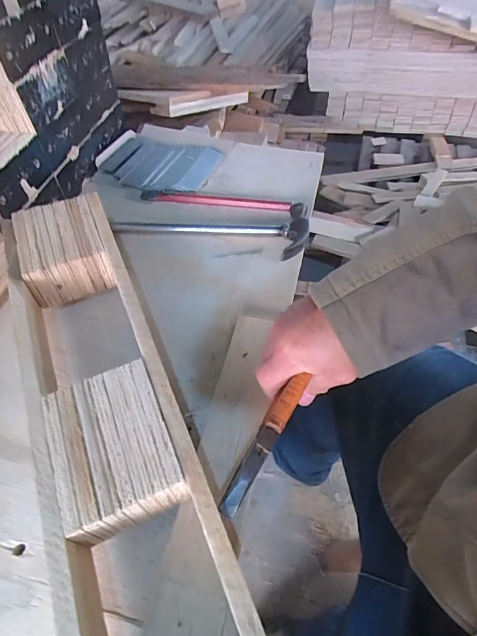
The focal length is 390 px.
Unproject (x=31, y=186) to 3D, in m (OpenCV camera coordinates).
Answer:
(-0.283, -0.180, 0.532)

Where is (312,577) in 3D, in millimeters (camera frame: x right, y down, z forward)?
(163, 569, 852)

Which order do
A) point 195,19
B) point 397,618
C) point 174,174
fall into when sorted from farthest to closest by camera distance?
point 195,19
point 174,174
point 397,618

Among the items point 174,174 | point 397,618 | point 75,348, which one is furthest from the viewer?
point 174,174

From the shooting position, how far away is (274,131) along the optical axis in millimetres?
1377

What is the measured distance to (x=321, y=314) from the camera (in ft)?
1.080

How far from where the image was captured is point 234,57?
1.526 metres

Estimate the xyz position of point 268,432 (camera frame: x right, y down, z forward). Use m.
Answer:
(0.025, 0.095, 0.323)

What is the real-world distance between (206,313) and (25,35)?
407mm

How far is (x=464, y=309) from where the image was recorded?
31.2 centimetres

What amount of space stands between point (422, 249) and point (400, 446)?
25.1 cm

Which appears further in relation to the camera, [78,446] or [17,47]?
[17,47]

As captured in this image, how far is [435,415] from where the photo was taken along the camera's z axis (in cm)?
44.5

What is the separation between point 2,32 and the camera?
44.8 cm

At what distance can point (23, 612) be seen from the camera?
1.023ft

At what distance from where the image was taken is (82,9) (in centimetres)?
55.5

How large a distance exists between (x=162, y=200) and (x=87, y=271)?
8.31 inches

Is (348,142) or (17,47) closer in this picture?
(17,47)

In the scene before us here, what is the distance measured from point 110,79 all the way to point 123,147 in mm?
107

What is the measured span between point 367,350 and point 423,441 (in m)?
0.182

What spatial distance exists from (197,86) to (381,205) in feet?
2.287

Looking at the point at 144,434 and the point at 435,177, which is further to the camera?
the point at 435,177

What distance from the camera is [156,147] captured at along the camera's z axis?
2.288 ft
